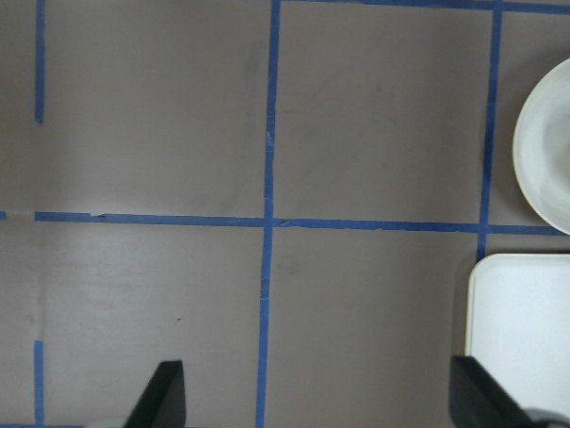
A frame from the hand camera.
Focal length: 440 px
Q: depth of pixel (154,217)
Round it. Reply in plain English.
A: Measured from the camera, pixel (154,217) is 47 centimetres away.
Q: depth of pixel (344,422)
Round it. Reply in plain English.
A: Measured from the camera, pixel (344,422) is 50 centimetres away.
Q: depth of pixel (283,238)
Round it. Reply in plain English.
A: Measured from the camera, pixel (283,238) is 48 centimetres away.
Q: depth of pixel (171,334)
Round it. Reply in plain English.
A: Measured from the camera, pixel (171,334) is 48 centimetres away.
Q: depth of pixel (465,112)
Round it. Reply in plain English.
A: Measured from the camera, pixel (465,112) is 47 centimetres away.
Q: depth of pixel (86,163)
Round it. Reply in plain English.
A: Measured from the camera, pixel (86,163) is 46 centimetres away.
